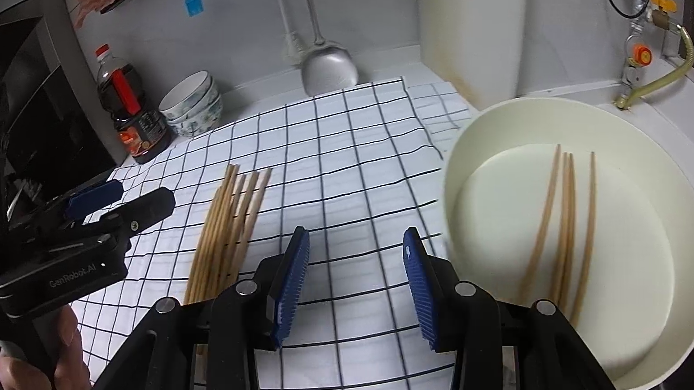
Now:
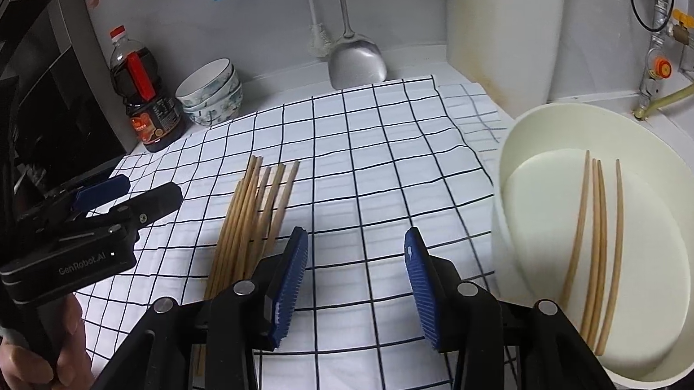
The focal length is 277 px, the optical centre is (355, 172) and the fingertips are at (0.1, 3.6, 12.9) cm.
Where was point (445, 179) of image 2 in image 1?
[408, 180]
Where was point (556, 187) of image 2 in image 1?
[521, 183]
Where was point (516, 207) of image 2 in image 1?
[476, 205]
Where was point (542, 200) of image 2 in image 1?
[504, 197]
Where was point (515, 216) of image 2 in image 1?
[475, 215]
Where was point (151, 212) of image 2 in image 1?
[143, 218]
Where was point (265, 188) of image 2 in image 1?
[240, 194]
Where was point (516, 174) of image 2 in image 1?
[478, 172]
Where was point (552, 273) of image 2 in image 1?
[511, 271]
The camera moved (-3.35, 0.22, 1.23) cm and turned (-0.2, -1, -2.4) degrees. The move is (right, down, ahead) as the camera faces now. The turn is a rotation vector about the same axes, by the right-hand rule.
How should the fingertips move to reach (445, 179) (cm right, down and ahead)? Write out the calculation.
Match in image 1: (408, 180)
Lens distortion: too large to triangulate
Depth by eye ≈ 28.4 cm
Right of the camera ≈ 9.6 cm
Down from the camera ≈ 0.7 cm
Offset = (right, down, depth) - fingertips = (9.6, 0.7, 28.4) - (0.1, 3.6, 12.9) = (9.5, -2.9, 15.5) cm
Would closing now pinch that exact spot? no
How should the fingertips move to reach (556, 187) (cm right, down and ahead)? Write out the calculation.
Match in image 1: (521, 183)
Lens distortion: too large to triangulate
Depth by eye ≈ 22.3 cm
Right of the camera ≈ 20.1 cm
Down from the camera ≈ 1.5 cm
Offset = (right, down, depth) - fingertips = (20.1, 1.5, 22.3) - (0.1, 3.6, 12.9) = (20.0, -2.1, 9.4) cm
Would closing now pinch that exact spot? no
